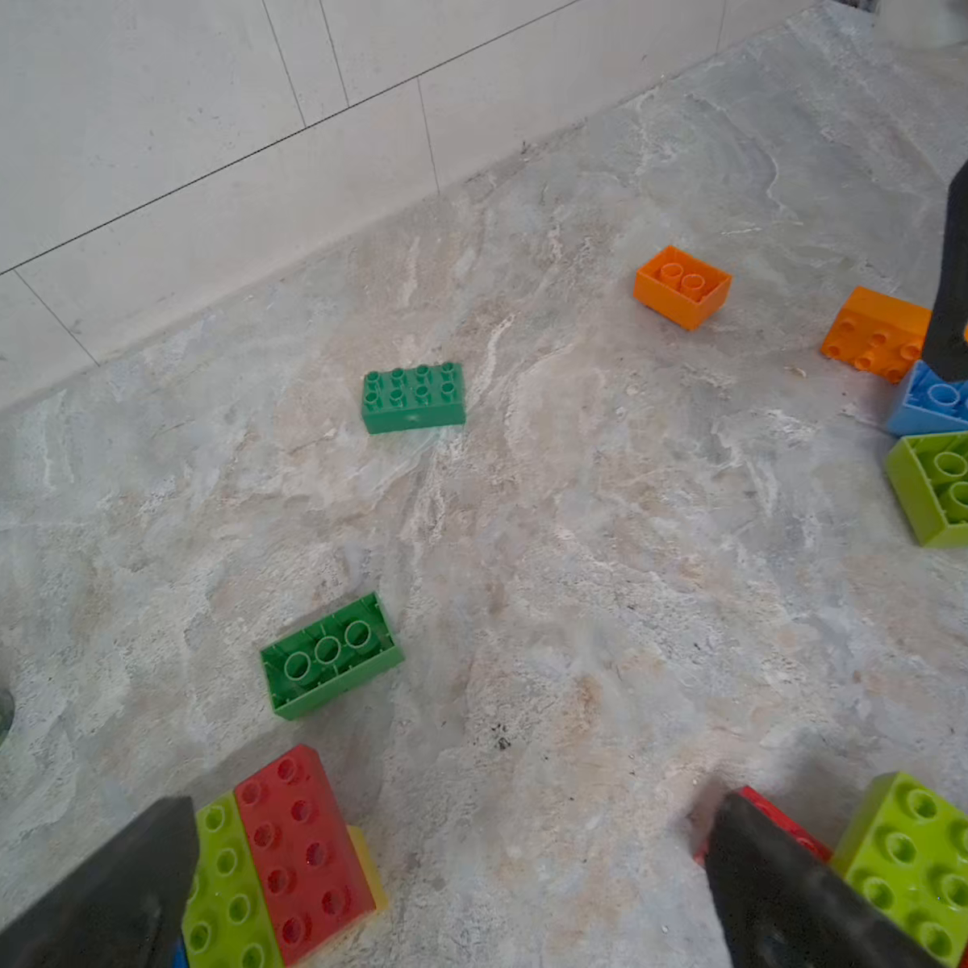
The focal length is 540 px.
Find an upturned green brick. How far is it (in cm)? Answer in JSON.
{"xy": [331, 654], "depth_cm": 26.6}
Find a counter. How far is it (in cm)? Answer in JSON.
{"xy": [579, 587], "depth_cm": 27.3}
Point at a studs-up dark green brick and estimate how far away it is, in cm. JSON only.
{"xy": [412, 399], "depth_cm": 32.8}
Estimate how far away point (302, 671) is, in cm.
26.5
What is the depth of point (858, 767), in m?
0.217
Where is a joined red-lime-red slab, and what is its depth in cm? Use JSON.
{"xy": [939, 881], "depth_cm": 17.0}
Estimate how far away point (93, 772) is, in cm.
26.9
